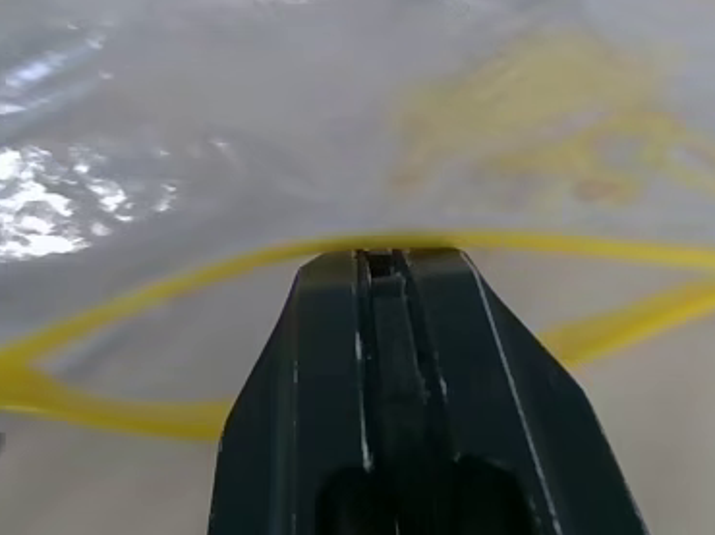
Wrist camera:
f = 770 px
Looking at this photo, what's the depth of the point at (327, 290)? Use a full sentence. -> From the viewpoint of this photo, the point at (327, 290) is 7.9 centimetres away.
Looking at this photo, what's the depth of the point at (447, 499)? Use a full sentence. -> From the viewpoint of this photo, the point at (447, 499) is 6.3 centimetres away.
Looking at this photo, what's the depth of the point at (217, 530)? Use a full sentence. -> From the viewpoint of this photo, the point at (217, 530) is 6.2 centimetres away.
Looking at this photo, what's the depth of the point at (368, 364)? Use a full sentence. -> From the viewpoint of this photo, the point at (368, 364) is 7.0 centimetres away.
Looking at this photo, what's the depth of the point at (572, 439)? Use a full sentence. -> From the viewpoint of this photo, the point at (572, 439) is 6.6 centimetres away.
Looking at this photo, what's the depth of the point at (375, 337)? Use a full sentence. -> From the viewpoint of this photo, the point at (375, 337) is 7.3 centimetres away.
